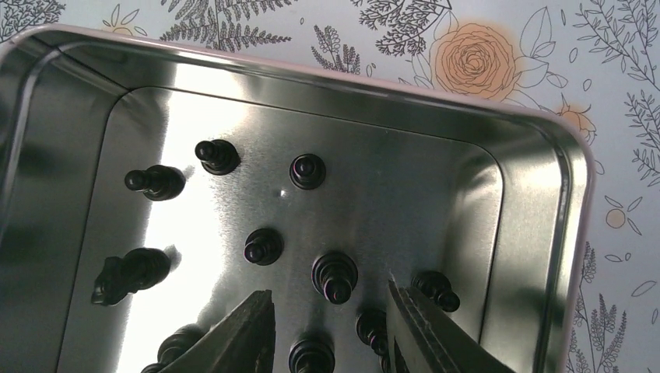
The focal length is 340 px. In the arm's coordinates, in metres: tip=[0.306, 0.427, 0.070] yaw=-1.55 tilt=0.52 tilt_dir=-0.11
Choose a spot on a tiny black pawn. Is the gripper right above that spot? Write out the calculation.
Tiny black pawn: at (216, 153)
Going straight down, the gripper lands at: (334, 290)
Offset right in the image ≈ -0.044 m
Offset up in the image ≈ 0.050 m
Image right, in the arm's axes = (cos(yaw), sin(yaw)) = (cos(-1.55), sin(-1.55)) = (0.021, -1.000)
Image up, in the arm's axes = (-sin(yaw), cos(yaw)) = (1.000, 0.021)
Move = offset right · image right + offset up · image up = -0.044 · (0.021, -1.000) + 0.050 · (1.000, 0.021) = (0.049, 0.045) m
Target = tip + move = (0.306, 0.427) + (0.049, 0.045) = (0.355, 0.472) m
Distance to move = √(0.049² + 0.045²) = 0.067 m
Lined up (within 0.02 m)? 0.067 ≥ 0.02, so no
